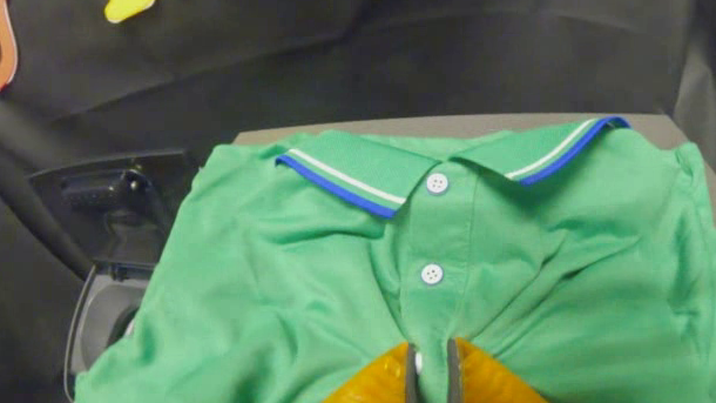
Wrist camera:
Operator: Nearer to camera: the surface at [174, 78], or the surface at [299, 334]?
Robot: The surface at [299, 334].
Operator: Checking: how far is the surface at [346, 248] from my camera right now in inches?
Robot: 6.9 inches.
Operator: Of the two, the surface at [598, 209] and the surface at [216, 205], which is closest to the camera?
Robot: The surface at [598, 209].
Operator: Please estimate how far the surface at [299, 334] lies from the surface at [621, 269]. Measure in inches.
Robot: 5.5 inches.
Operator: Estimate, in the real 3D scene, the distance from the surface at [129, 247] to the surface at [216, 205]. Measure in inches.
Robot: 16.7 inches.
